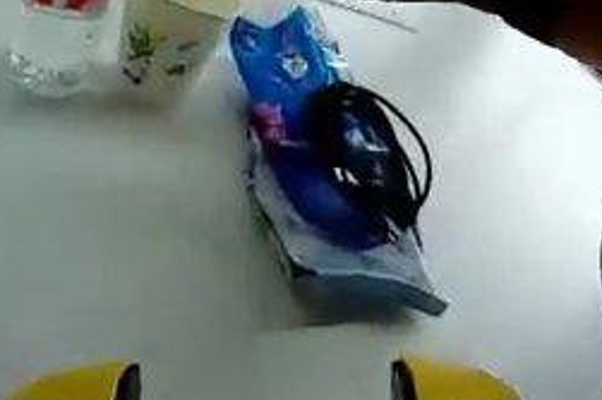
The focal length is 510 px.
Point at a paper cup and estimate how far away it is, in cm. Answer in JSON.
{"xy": [159, 29], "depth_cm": 28.6}
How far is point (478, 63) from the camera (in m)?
0.743
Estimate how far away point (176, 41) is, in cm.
29.0
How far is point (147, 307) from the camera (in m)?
0.218
